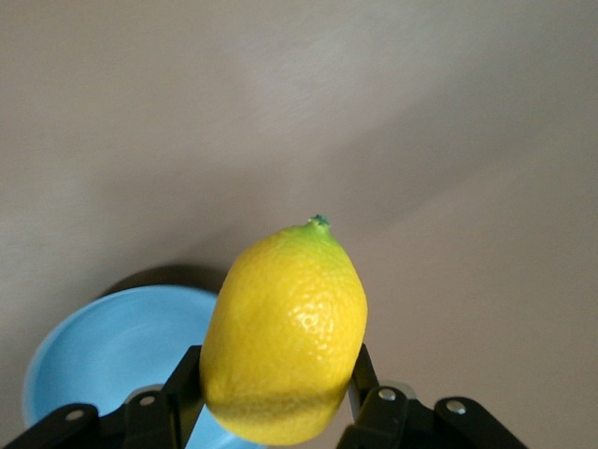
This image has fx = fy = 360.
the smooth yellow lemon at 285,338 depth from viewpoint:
11.8 cm
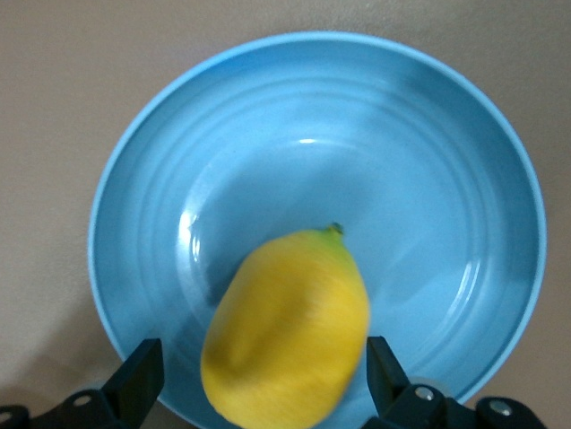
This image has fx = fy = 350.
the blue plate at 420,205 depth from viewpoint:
16.5 cm
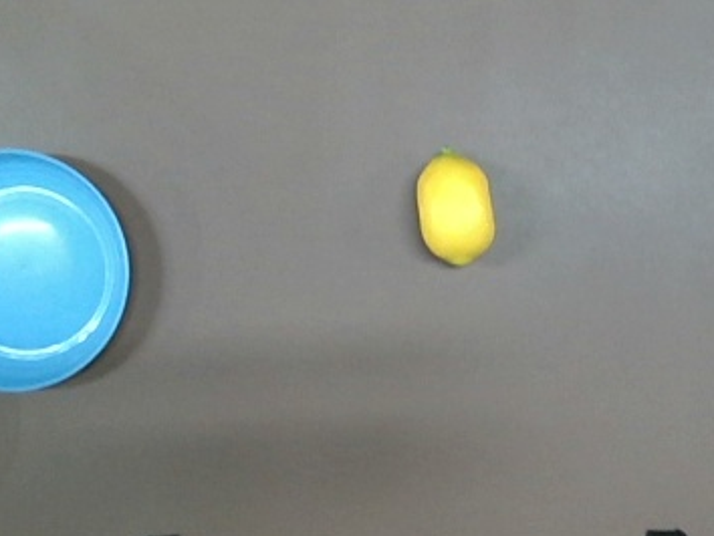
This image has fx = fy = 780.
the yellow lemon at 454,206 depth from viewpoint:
58.0 cm
